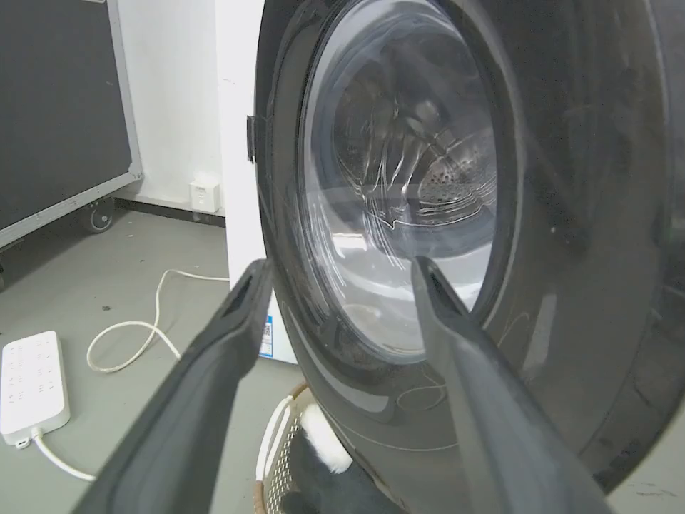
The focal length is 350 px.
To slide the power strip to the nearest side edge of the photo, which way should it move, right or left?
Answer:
left
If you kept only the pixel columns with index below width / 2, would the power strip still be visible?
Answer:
yes
